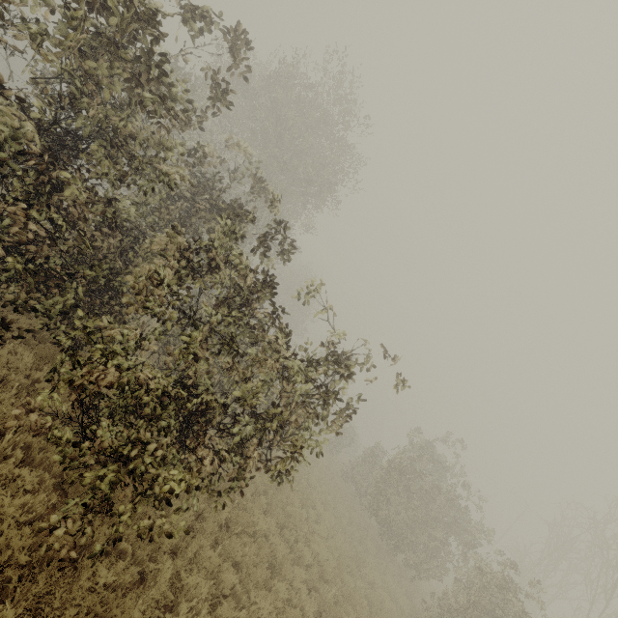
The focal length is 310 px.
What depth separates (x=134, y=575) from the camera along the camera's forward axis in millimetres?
5180

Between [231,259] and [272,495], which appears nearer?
[231,259]

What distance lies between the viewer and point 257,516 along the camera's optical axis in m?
9.02

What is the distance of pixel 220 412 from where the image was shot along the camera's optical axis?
18.4ft

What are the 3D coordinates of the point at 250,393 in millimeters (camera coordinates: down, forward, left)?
(1523, 5570, 1053)

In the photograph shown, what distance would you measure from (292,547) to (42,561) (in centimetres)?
759

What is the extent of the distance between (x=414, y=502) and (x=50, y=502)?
16.6 m

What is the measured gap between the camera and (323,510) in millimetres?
14492

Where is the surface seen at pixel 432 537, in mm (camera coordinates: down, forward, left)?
(11750, 15898, -6335)

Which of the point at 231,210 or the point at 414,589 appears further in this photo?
the point at 414,589

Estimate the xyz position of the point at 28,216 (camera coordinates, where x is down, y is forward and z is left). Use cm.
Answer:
(-148, 495, 449)

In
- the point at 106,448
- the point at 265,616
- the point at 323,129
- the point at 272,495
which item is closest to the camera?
the point at 106,448

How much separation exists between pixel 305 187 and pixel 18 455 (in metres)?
17.3

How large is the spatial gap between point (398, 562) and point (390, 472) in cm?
593

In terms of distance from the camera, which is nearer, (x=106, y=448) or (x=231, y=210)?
(x=106, y=448)

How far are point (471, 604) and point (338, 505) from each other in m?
6.80

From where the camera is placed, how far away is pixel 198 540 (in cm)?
663

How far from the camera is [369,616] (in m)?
10.4

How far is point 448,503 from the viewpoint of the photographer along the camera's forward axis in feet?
53.5

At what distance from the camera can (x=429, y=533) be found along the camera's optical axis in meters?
15.8

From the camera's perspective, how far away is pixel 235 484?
197 inches

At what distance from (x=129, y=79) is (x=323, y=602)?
13030mm

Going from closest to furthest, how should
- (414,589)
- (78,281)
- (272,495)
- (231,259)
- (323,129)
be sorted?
(231,259)
(78,281)
(272,495)
(414,589)
(323,129)
